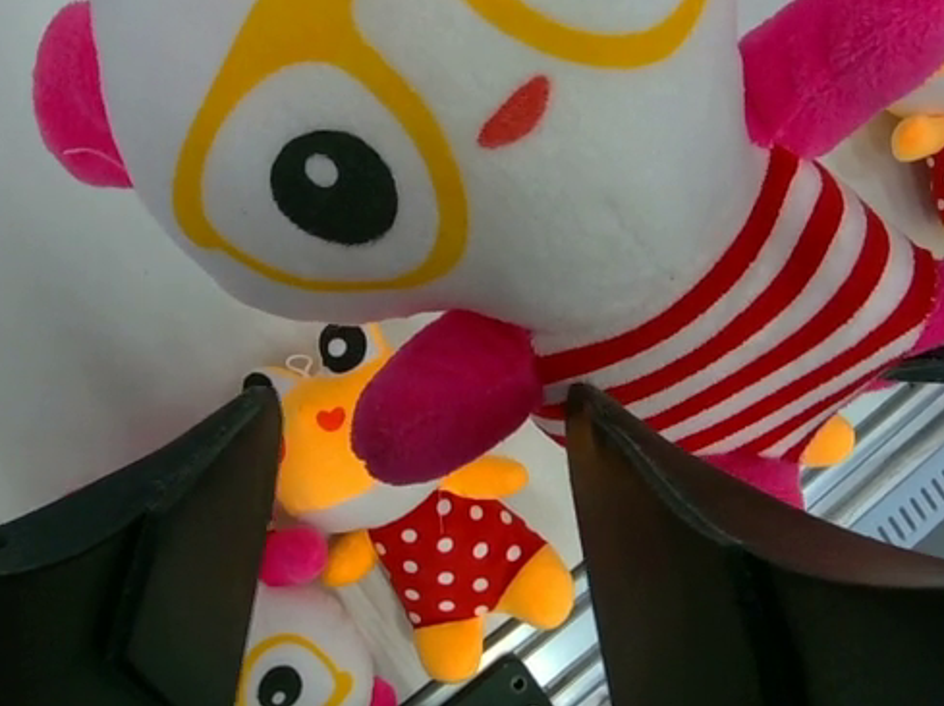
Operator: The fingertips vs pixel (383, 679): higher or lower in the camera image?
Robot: In the camera image, the fingertips appear higher than pixel (383, 679).
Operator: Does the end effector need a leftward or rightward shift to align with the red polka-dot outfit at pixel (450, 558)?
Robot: Relative to my fingers, the red polka-dot outfit at pixel (450, 558) is on my right.
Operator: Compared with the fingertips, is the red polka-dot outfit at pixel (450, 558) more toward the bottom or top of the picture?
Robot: The red polka-dot outfit at pixel (450, 558) is nearer the bottom of the picture than the fingertips.
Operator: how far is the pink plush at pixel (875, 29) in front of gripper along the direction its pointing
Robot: Counting only the direction the gripper points, the pink plush at pixel (875, 29) is ahead of the jaw tips by 28mm.
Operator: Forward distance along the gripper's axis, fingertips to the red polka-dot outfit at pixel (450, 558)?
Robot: Projected onto the approach axis, the distance from the fingertips to the red polka-dot outfit at pixel (450, 558) comes to 76mm.
